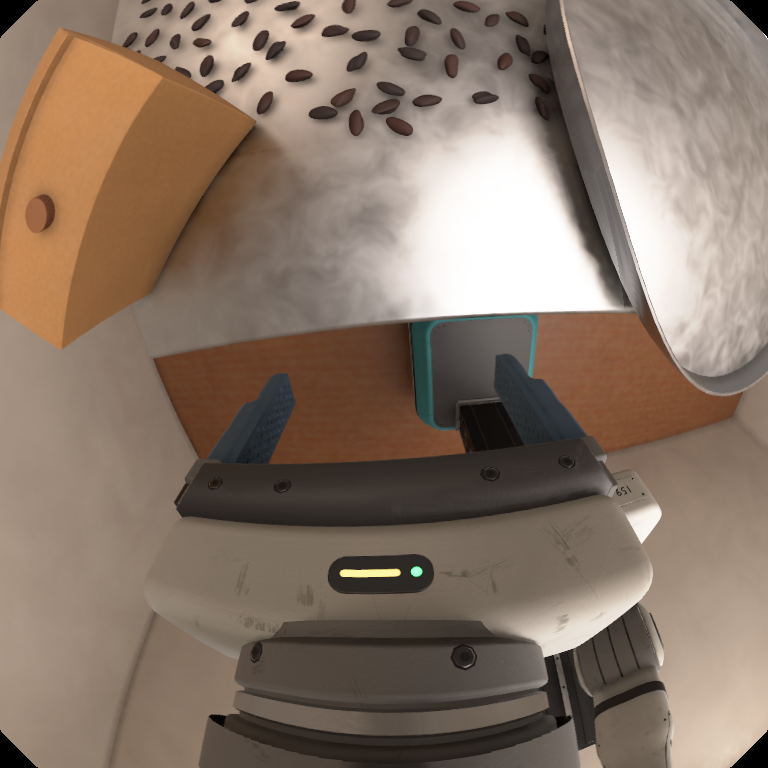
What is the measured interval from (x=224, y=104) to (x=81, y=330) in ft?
0.903

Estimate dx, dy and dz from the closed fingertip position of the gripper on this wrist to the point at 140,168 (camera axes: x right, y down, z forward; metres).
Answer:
(-0.204, -0.174, -0.009)

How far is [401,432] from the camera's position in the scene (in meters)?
1.468

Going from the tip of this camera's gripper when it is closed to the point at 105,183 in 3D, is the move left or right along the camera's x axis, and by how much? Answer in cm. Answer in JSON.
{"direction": "left", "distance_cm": 21.3}

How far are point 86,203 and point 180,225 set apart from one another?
0.178m

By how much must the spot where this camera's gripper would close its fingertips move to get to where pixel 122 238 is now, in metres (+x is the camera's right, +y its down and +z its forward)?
(-0.258, -0.139, 0.039)

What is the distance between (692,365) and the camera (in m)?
0.367

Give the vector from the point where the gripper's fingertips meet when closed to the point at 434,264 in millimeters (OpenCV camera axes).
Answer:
(55, -137, 179)

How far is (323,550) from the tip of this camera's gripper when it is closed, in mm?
116

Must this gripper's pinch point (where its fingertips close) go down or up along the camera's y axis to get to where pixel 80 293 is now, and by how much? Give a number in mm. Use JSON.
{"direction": "up", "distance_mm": 85}

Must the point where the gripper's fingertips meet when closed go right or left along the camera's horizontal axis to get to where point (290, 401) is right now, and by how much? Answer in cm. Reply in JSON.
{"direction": "left", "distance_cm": 5.4}

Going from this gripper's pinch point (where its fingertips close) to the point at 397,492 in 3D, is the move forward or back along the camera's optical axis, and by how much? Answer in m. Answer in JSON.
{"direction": "back", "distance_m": 0.097}

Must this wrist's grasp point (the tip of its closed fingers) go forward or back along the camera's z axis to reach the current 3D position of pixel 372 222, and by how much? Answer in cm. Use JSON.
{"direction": "forward", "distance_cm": 15.6}

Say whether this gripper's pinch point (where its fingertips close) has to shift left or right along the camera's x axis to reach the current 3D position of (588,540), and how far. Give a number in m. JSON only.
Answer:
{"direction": "right", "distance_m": 0.036}

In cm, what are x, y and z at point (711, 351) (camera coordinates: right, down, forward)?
(61.6, -6.1, 35.0)

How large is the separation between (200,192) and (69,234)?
17.9 centimetres

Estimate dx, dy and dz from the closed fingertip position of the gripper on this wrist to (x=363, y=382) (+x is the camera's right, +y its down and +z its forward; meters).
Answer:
(-0.092, -0.004, 1.174)

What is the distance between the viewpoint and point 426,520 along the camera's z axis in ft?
0.199

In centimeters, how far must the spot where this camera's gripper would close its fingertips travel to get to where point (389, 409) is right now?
124.6

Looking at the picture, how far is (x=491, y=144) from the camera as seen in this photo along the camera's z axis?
26.7 cm
